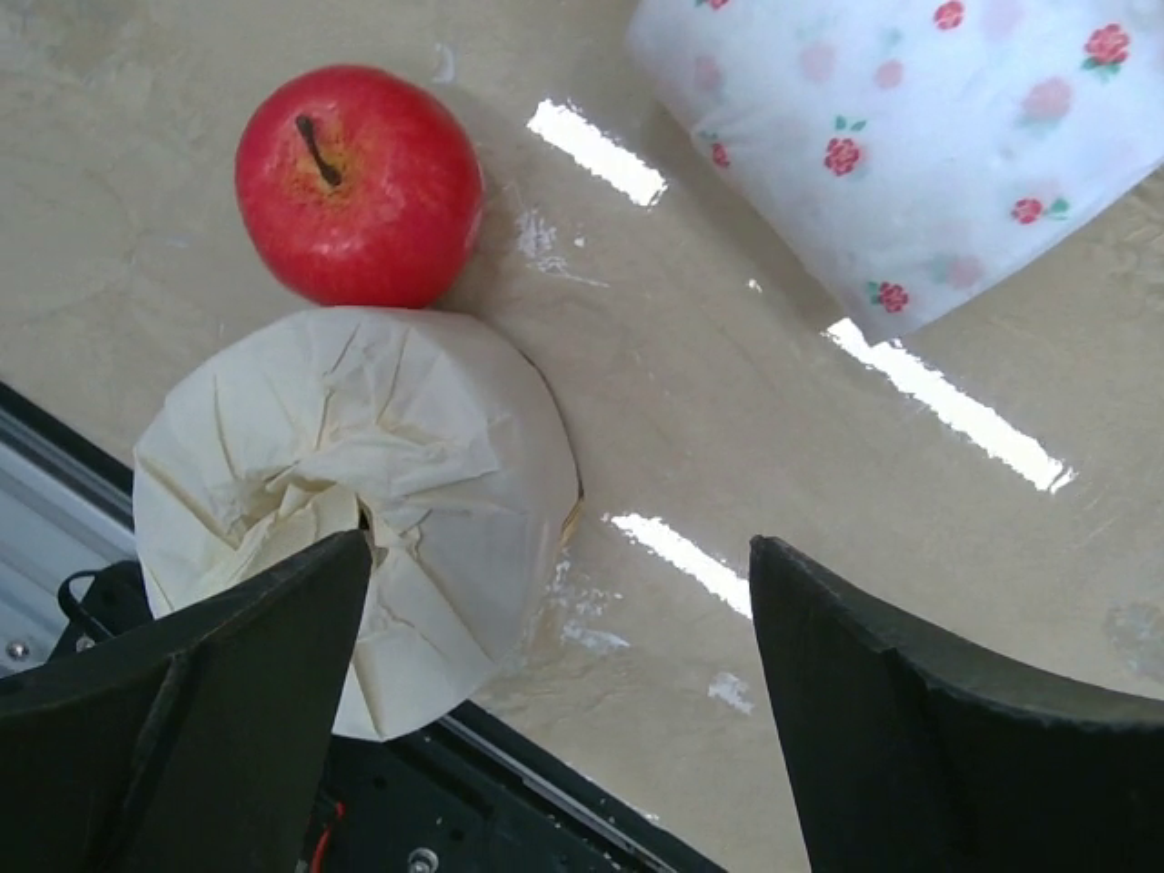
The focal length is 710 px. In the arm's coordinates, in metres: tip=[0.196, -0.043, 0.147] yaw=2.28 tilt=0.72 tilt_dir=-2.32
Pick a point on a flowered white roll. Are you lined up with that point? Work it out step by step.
Flowered white roll: at (892, 128)
Spot straight below the gripper: (601, 460)
Error right in the picture: about 0.076 m
Error up in the picture: about 0.097 m
Picture right, in the arm's axes = (cos(yaw), sin(yaw)) = (cos(2.28), sin(2.28)) = (-0.651, 0.759)
Picture up, in the arm's axes = (-sin(yaw), cos(yaw)) = (-0.759, -0.651)
Move = error right * picture right + error up * picture up = 0.076 * (-0.651, 0.759) + 0.097 * (-0.759, -0.651) = (-0.123, -0.005) m
Goal = tip + move = (0.196, -0.043) + (-0.123, -0.005) = (0.073, -0.048) m
Distance to move = sqrt((-0.123)^2 + (-0.005)^2) = 0.123 m
Lined up (within 0.02 m)? 0.123 >= 0.02, so no
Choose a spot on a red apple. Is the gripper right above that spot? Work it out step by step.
Red apple: at (359, 182)
Spot straight below the gripper: (601, 460)
Error right in the picture: about -0.067 m
Error up in the picture: about 0.092 m
Picture right, in the arm's axes = (cos(yaw), sin(yaw)) = (cos(2.28), sin(2.28)) = (-0.651, 0.759)
Picture up, in the arm's axes = (-sin(yaw), cos(yaw)) = (-0.759, -0.651)
Move = error right * picture right + error up * picture up = -0.067 * (-0.651, 0.759) + 0.092 * (-0.759, -0.651) = (-0.026, -0.111) m
Goal = tip + move = (0.196, -0.043) + (-0.026, -0.111) = (0.170, -0.154) m
Distance to move = sqrt((-0.026)^2 + (-0.111)^2) = 0.114 m
Lined up (within 0.02 m)? 0.114 >= 0.02, so no
